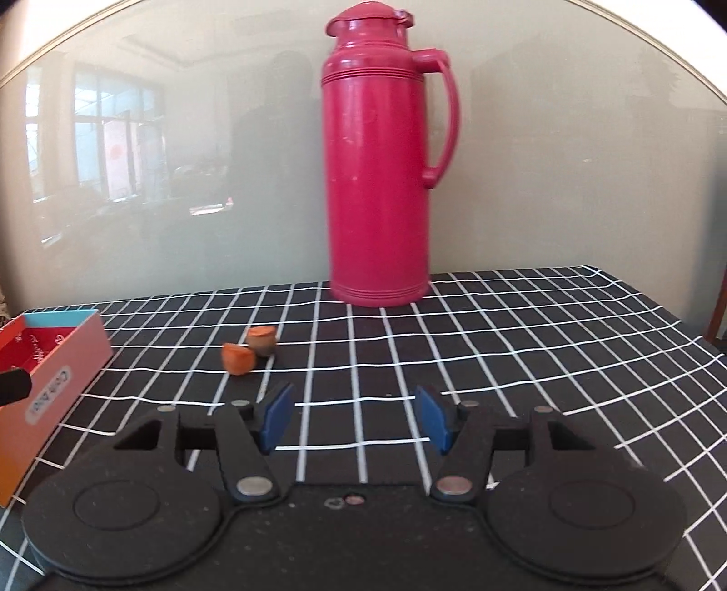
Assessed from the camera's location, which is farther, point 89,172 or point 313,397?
point 89,172

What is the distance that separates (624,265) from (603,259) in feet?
0.232

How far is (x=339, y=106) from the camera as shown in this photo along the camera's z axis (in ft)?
1.082

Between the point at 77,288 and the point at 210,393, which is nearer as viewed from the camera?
the point at 210,393

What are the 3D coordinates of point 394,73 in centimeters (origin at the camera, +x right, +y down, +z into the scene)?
(4.1, -25.2, 29.7)

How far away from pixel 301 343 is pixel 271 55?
1.322 ft

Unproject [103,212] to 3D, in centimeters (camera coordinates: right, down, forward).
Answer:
(-43.0, -16.4, 44.1)

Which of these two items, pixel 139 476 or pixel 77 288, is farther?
pixel 77 288

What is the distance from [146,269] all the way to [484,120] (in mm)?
588

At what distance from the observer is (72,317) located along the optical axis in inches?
11.42

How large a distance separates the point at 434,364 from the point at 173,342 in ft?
0.914

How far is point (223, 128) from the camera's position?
41.3 cm

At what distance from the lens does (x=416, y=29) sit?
0.363 meters

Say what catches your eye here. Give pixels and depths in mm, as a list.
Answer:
- tall pink thermos [379, 154]: 339 mm

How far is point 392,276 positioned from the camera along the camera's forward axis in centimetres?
39.3

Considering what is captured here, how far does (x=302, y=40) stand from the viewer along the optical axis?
0.365 m

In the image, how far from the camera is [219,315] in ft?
1.303

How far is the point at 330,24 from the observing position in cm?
30.6
